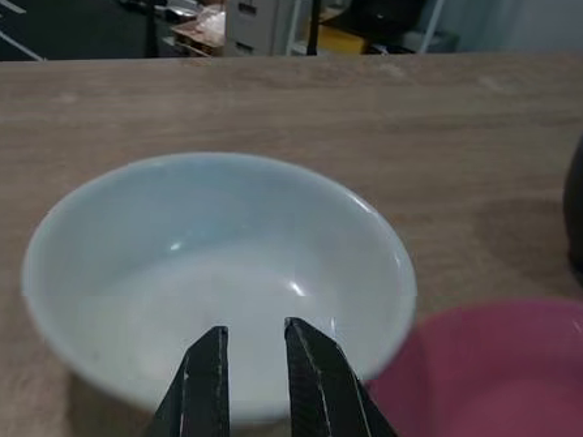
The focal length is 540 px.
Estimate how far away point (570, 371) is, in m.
0.226
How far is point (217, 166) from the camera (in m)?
0.266
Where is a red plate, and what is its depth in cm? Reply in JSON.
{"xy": [502, 395], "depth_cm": 21.4}
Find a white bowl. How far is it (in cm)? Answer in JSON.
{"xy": [172, 248], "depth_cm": 25.8}
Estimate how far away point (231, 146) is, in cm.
38.2
